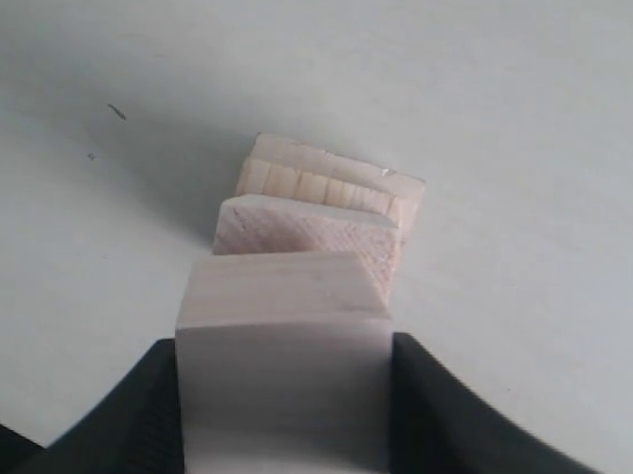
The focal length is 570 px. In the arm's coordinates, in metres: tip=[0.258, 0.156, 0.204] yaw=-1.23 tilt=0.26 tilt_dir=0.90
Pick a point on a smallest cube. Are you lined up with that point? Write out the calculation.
Smallest cube: at (284, 371)
Spot straight below the gripper: (281, 380)
Gap right in the image ≈ 0.001 m
Gap up in the image ≈ 0.007 m
Image right, in the arm's axes = (cos(yaw), sin(yaw)) = (cos(-1.23), sin(-1.23)) = (0.334, -0.942)
Image up, in the arm's axes = (-sin(yaw), cos(yaw)) = (0.942, 0.334)
Move = gap right * image right + gap up * image up = 0.001 * (0.334, -0.942) + 0.007 * (0.942, 0.334) = (0.007, 0.001) m
Target = tip + move = (0.258, 0.156) + (0.007, 0.001) = (0.265, 0.157) m
Length of the move = sqrt(0.007^2 + 0.001^2) = 0.007 m
Lined up (within 0.02 m)? 0.007 < 0.02, so yes
